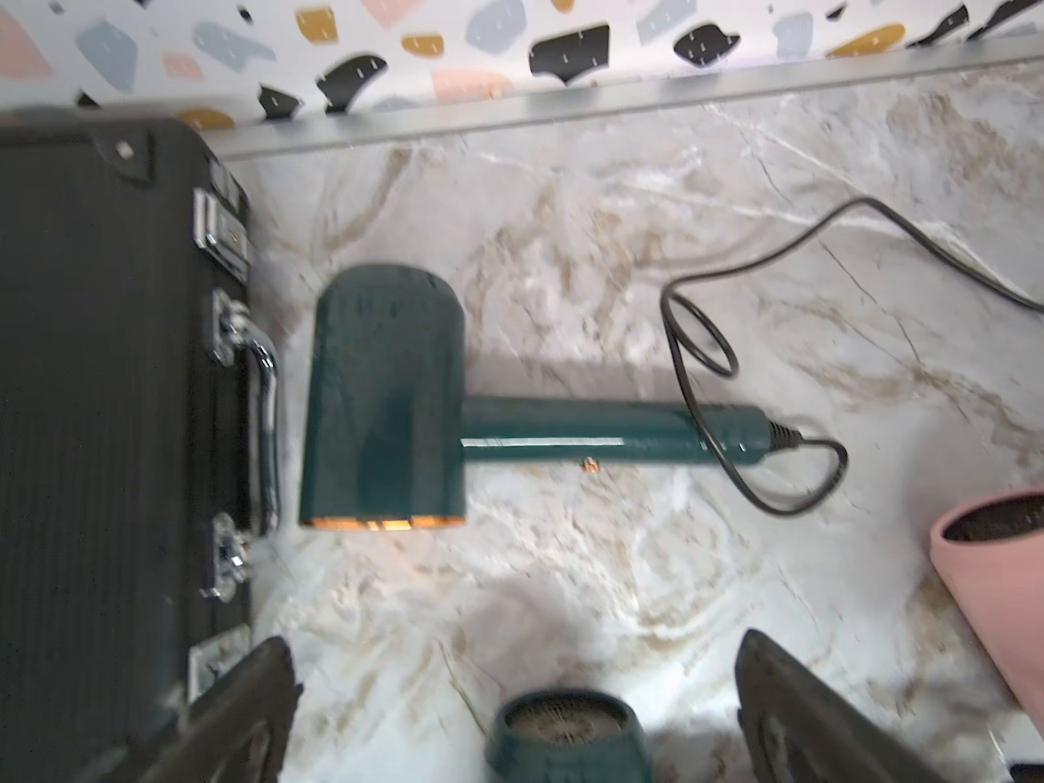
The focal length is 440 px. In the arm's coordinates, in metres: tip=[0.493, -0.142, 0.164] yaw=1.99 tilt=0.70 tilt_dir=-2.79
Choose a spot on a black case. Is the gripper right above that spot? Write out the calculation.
Black case: pixel (72, 414)
Spot straight below the gripper: (499, 572)
Gap right in the picture: about -0.180 m
Gap up in the picture: about 0.067 m
Picture right, in the arm's axes = (cos(yaw), sin(yaw)) = (cos(1.99), sin(1.99)) = (-0.407, 0.913)
Picture up, in the arm's axes = (-sin(yaw), cos(yaw)) = (-0.913, -0.407)
Move = gap right * picture right + gap up * picture up = -0.180 * (-0.407, 0.913) + 0.067 * (-0.913, -0.407) = (0.012, -0.192) m
Target = tip + move = (0.493, -0.142) + (0.012, -0.192) = (0.505, -0.334) m
Length of the move = sqrt(0.012^2 + (-0.192)^2) = 0.192 m
Lined up (within 0.02 m)? 0.192 >= 0.02, so no
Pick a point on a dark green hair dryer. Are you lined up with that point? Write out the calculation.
Dark green hair dryer: pixel (394, 433)
Spot straight below the gripper: (499, 572)
Gap right in the picture: about -0.047 m
Gap up in the picture: about 0.061 m
Picture right, in the arm's axes = (cos(yaw), sin(yaw)) = (cos(1.99), sin(1.99)) = (-0.407, 0.913)
Picture up, in the arm's axes = (-sin(yaw), cos(yaw)) = (-0.913, -0.407)
Move = gap right * picture right + gap up * picture up = -0.047 * (-0.407, 0.913) + 0.061 * (-0.913, -0.407) = (-0.037, -0.068) m
Target = tip + move = (0.493, -0.142) + (-0.037, -0.068) = (0.456, -0.210) m
Length of the move = sqrt((-0.037)^2 + (-0.068)^2) = 0.077 m
Lined up (within 0.02 m)? 0.077 >= 0.02, so no
